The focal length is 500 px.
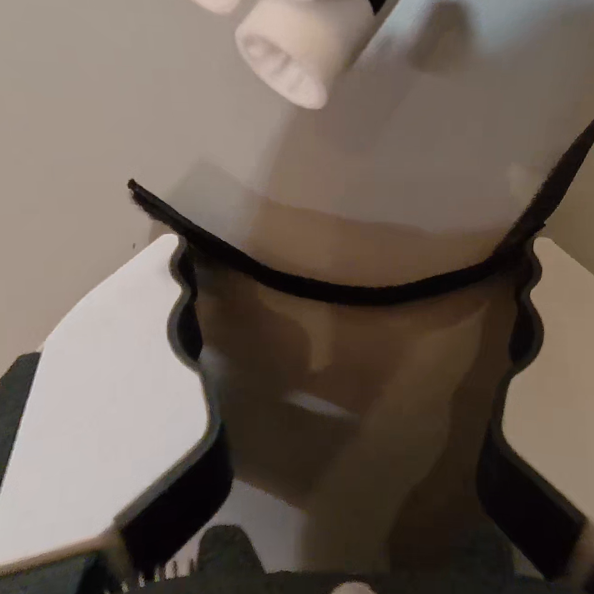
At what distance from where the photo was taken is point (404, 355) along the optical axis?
0.453 feet

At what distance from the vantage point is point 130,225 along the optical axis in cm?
15.2

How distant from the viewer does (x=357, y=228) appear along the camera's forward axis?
0.470 ft

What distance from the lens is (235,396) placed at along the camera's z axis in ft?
0.469

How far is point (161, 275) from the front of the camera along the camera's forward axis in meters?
0.112

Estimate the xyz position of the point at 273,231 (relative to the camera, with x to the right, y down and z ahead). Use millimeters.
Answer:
(-5, -20, 146)

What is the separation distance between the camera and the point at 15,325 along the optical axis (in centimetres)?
15.3

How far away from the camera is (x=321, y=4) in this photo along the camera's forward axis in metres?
0.076

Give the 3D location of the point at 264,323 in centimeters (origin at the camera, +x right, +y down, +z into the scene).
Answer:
(-0.8, 0.7, 14.4)

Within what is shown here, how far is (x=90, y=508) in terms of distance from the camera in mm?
69

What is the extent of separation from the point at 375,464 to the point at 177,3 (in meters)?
0.149

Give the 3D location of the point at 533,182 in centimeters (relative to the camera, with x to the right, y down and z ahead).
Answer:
(7.0, -3.4, 13.8)

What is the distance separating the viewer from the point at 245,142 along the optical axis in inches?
5.91
